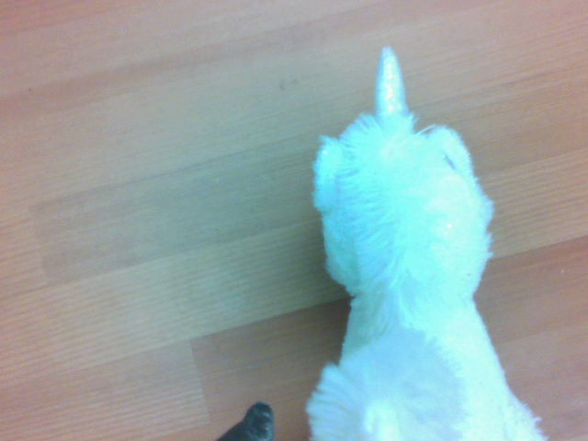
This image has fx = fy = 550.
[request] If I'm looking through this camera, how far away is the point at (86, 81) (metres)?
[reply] 0.276
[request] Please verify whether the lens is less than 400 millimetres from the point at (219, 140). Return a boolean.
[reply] true
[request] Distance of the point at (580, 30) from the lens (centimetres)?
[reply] 29.1
